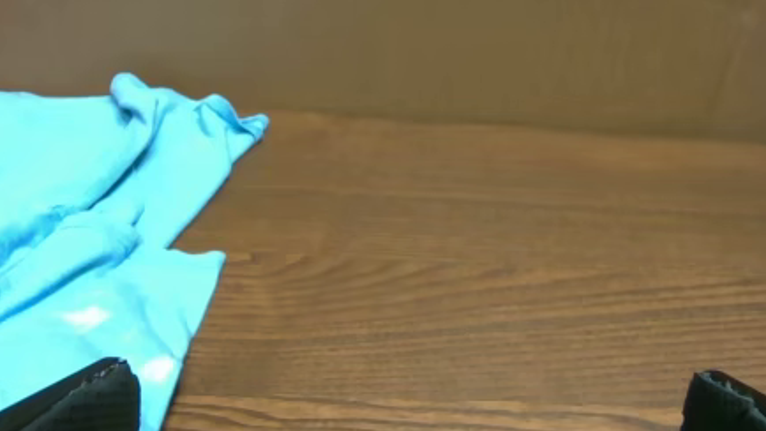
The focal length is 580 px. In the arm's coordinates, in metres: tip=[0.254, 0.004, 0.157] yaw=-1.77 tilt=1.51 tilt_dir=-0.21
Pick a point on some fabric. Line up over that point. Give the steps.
Fabric: pixel (27, 195)
Spot straight below the gripper: below the image
Gap right in the image ≈ -0.262 m
Gap up in the image ≈ 0.286 m
Image right, in the arm's axes = (cos(yaw), sin(yaw)) = (cos(-1.77), sin(-1.77)) = (-0.198, -0.980)
Image up, in the arm's axes = (-sin(yaw), cos(yaw)) = (0.980, -0.198)
Move = gap right * image right + gap up * image up = -0.262 * (-0.198, -0.980) + 0.286 * (0.980, -0.198) = (0.332, 0.200) m
New position = tip + move = (0.254, 0.004) + (0.332, 0.200) = (0.586, 0.204) m
Length of the move = sqrt(0.332^2 + 0.200^2) = 0.388 m
Lined up to begin with (within 0.02 m)? 0.388 >= 0.02, so no
